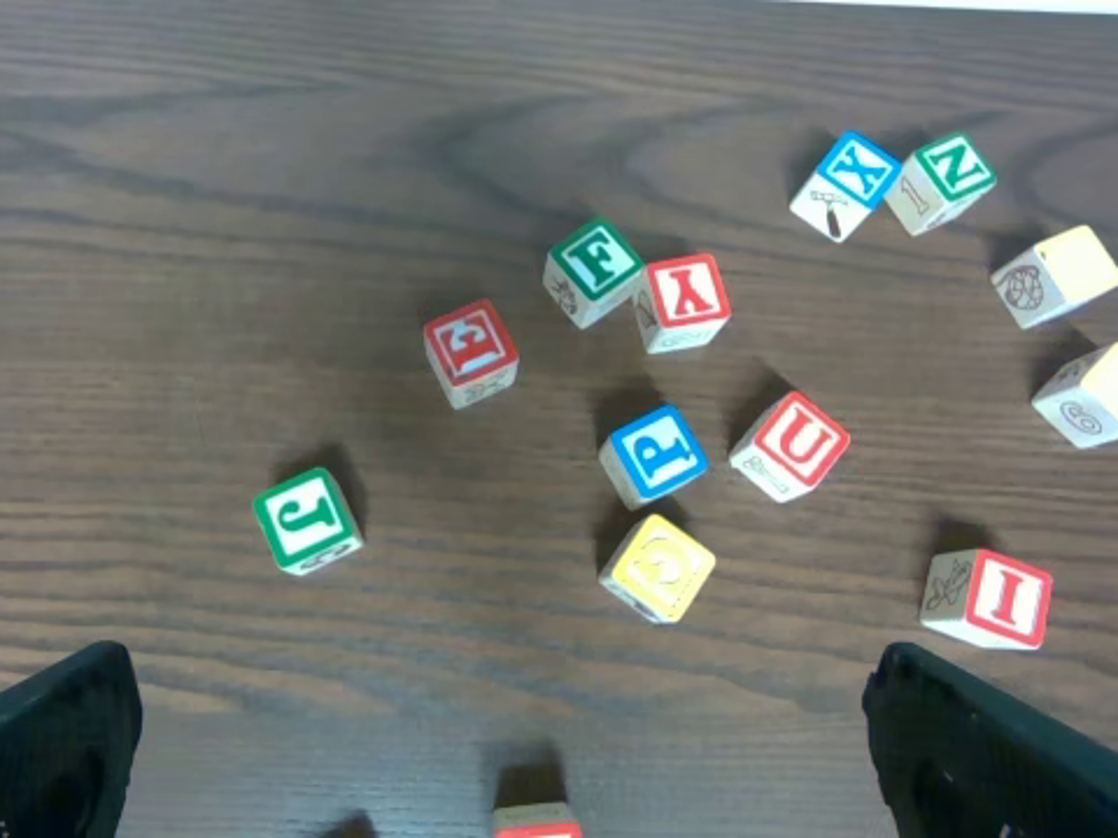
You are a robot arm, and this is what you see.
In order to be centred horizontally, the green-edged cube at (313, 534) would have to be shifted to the right.
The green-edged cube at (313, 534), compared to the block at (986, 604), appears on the left side in the image.
